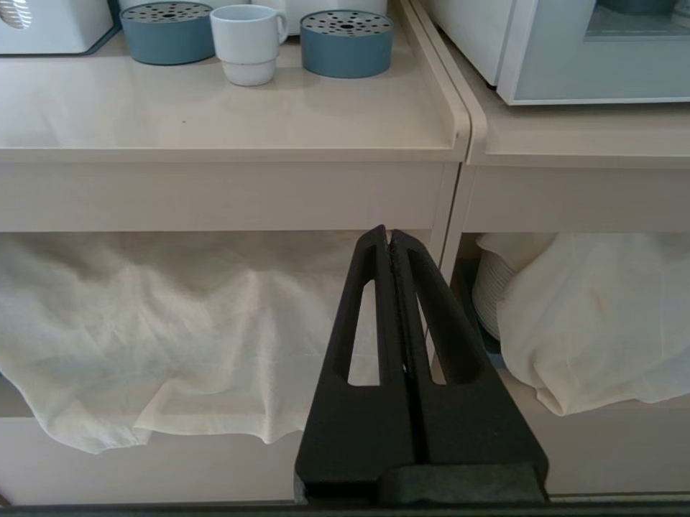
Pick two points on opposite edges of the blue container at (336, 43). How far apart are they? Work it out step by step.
Real size ≈ 11.0 cm
Edge pixels: (301, 43), (392, 43)
Size in the image = 392 − 301 = 91 px
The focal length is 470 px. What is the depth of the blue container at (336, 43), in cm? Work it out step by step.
Distance = focal length × real size ÷ size in the image = 470 × 11.0 ÷ 91 = 56.8 cm
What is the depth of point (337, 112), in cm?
50.2
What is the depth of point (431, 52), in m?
0.571
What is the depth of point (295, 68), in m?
0.593
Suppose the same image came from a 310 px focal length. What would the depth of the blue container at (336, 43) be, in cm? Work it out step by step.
Distance = focal length × real size ÷ size in the image = 310 × 11.0 ÷ 91 = 37.5 cm
